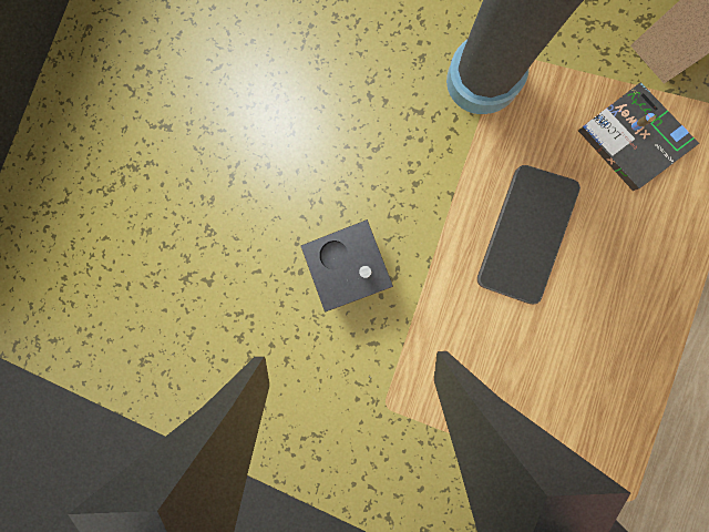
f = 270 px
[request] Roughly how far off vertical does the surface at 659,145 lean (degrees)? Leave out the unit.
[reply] 90
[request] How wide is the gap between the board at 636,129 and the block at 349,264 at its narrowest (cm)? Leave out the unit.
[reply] 27.6
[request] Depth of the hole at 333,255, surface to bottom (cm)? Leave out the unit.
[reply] 0.9
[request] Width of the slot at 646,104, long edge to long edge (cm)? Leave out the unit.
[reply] 1.3
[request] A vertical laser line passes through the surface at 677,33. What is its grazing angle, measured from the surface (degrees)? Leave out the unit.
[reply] 0
